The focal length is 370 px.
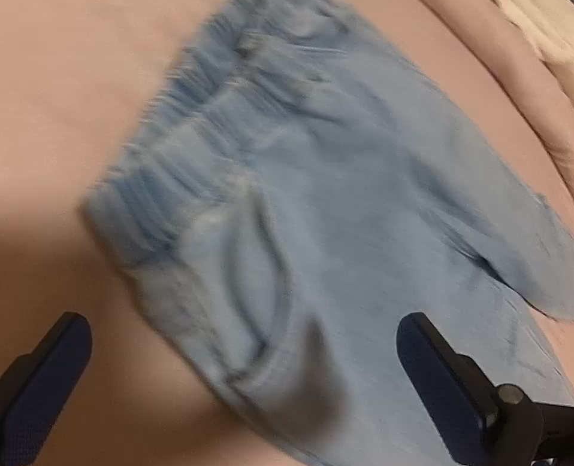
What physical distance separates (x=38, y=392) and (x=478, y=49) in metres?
0.555

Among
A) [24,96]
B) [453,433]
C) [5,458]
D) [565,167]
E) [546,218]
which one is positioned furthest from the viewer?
[565,167]

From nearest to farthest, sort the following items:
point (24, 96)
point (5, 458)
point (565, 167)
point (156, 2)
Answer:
point (5, 458) → point (24, 96) → point (156, 2) → point (565, 167)

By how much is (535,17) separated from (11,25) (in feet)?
2.668

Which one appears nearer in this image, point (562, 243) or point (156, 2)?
point (156, 2)

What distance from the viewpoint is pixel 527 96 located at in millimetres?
438

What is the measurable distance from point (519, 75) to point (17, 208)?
0.583 metres

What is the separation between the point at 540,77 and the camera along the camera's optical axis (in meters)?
0.433

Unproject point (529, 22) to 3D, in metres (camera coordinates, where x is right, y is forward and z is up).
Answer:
(0.473, 0.499, 0.381)

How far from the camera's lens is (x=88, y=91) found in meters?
0.129

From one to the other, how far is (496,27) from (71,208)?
0.542 meters

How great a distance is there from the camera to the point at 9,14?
0.111 metres

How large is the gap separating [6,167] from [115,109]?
0.168 feet

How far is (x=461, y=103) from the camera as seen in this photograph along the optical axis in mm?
281

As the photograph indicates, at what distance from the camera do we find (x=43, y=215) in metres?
0.112

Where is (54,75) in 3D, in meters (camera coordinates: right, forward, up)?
(-0.096, 0.121, 0.066)

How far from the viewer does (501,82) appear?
1.429ft

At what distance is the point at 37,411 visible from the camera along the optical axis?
62mm

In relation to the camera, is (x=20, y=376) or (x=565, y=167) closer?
(x=20, y=376)

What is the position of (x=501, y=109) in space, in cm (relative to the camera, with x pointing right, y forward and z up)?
(25.6, 36.3, 13.9)

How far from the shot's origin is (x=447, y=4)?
0.382 m
